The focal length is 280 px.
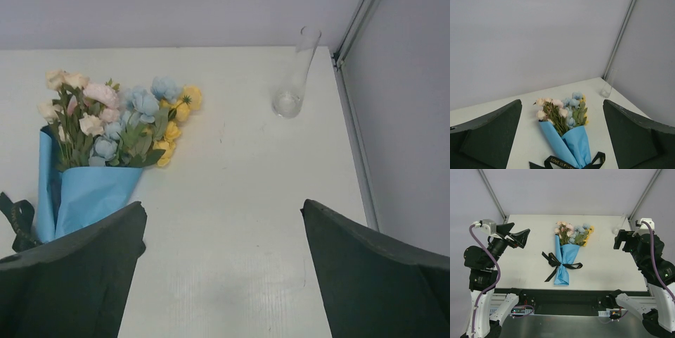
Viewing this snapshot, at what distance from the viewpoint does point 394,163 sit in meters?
0.540

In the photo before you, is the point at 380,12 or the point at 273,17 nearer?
the point at 380,12

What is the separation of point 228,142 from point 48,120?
37.5 cm

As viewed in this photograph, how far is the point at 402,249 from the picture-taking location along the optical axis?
0.266 feet

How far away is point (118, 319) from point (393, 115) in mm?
599

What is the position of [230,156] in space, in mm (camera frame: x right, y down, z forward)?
(10, -37, 605)

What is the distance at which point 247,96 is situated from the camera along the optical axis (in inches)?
26.51

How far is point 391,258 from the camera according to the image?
7.2 cm

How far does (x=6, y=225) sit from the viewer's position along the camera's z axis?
539mm

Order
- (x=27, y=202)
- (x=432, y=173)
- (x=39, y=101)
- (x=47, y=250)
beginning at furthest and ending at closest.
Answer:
(x=39, y=101), (x=27, y=202), (x=432, y=173), (x=47, y=250)

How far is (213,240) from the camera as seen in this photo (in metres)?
0.527

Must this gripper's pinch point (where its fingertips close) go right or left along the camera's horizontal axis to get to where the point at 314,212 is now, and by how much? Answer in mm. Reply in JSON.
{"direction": "right", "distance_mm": 44}

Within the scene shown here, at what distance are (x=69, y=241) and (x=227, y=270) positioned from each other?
1.472 feet

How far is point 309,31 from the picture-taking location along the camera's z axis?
0.477m

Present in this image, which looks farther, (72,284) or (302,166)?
(302,166)

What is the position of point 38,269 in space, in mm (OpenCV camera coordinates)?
(-45, 23, 65)

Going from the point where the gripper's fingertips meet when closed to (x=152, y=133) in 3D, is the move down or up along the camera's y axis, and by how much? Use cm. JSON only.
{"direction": "up", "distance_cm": 9.5}

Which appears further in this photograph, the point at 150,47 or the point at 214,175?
the point at 150,47

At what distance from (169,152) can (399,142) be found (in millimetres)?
459

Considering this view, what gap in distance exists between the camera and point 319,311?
1.578ft

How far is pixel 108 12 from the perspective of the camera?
2.120ft

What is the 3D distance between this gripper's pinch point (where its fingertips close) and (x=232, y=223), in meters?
0.400

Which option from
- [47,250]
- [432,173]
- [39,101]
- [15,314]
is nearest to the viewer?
[15,314]

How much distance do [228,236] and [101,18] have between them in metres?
0.600

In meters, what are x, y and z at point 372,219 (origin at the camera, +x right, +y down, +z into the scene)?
(0.302, 0.095, 0.559)

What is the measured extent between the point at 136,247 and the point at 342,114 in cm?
63.5

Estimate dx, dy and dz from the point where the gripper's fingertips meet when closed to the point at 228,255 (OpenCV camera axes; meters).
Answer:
(0.007, 0.138, 0.367)
